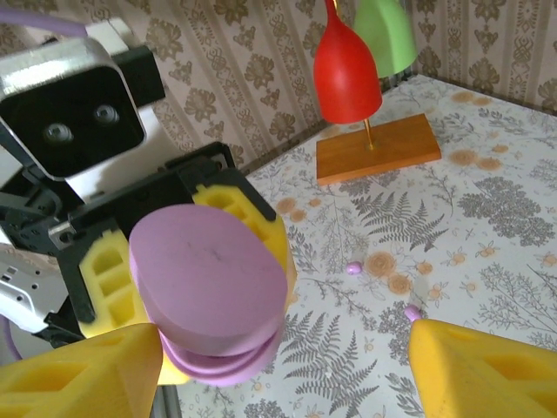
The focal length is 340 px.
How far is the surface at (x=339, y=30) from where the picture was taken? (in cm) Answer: 38.2 centimeters
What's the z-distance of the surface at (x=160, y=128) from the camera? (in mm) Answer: 171 millimeters
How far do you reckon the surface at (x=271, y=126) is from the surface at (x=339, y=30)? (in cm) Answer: 41.5 centimeters
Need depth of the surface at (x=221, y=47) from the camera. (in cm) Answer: 65.5 centimeters
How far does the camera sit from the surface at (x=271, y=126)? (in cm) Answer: 78.8 centimeters
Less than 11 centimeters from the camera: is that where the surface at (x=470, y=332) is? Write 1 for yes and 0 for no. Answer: 1
